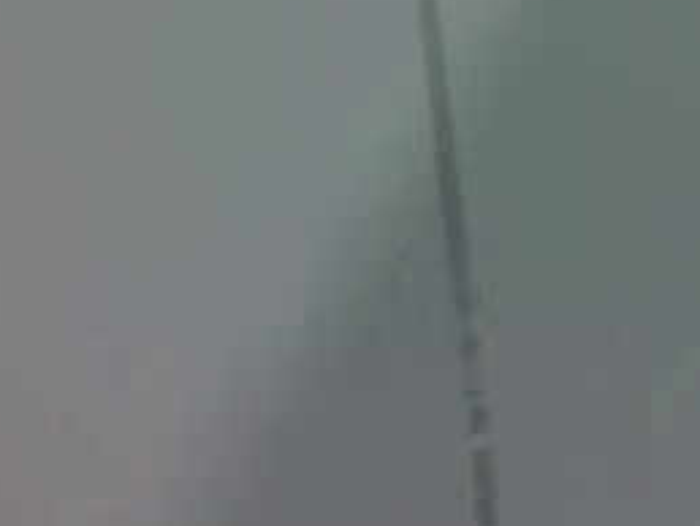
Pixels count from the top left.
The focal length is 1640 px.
In this image, the depth of the spot at [679, 413] is roughly 68cm.
In this image, the depth of the spot at [17, 231] is roughly 74cm.
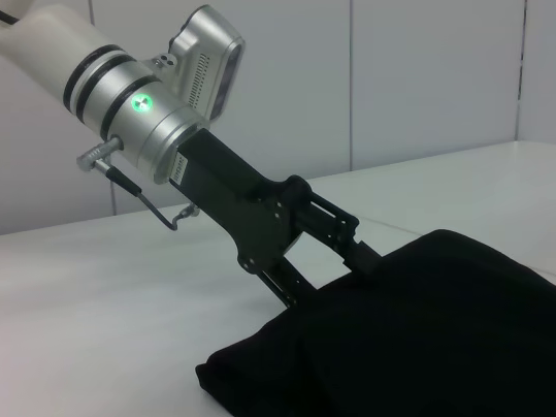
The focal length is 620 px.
In this image, the depth of the spot at [117, 341] is roughly 45cm.
In this image, the depth of the spot at [238, 222] is roughly 42cm.
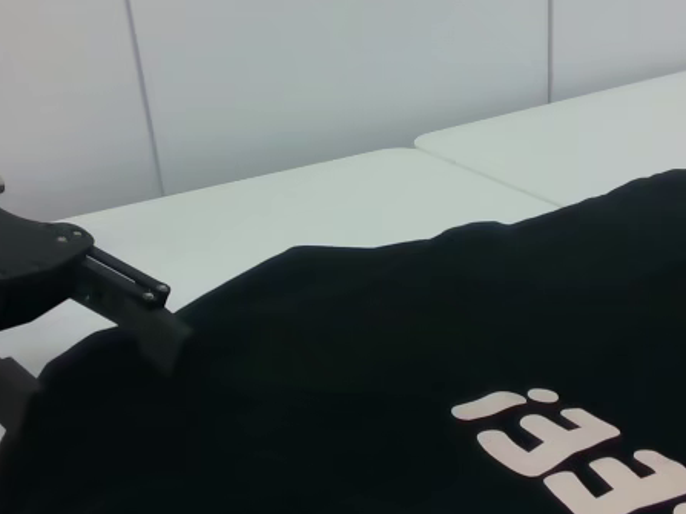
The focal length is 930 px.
In this image, the depth of the spot at [610, 137] is roughly 78cm.
In this image, the depth of the spot at [487, 46] is roughly 89cm.
